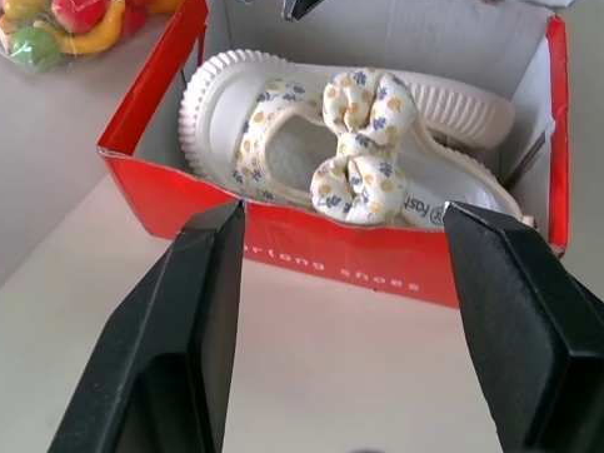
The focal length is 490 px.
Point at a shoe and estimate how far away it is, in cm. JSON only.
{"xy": [345, 149], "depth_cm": 19.0}
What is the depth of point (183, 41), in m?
0.251
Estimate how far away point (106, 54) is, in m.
0.347
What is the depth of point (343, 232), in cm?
20.2
